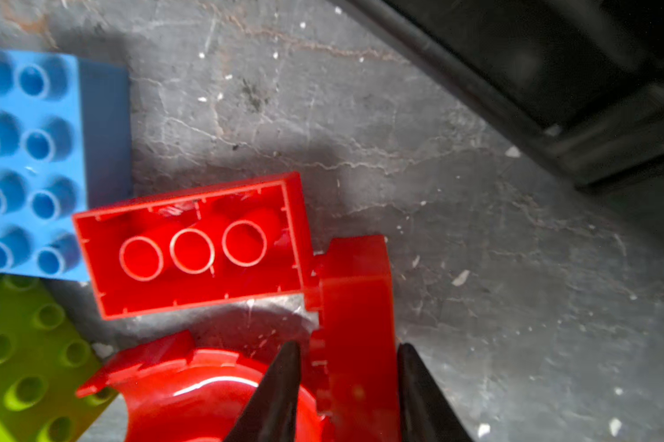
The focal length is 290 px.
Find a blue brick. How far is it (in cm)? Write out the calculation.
Position in the image: (46, 135)
Edges: (41, 53), (47, 277)
Size in the image = √((47 − 41)² + (277 − 53)²) = 224 px
True size ≈ 6.1 cm
Distance = focal length × true size / size in the image = 290 × 6.1 / 224 = 7.9 cm
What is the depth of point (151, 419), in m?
0.107
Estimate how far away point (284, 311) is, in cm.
11.3
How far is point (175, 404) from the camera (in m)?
0.107
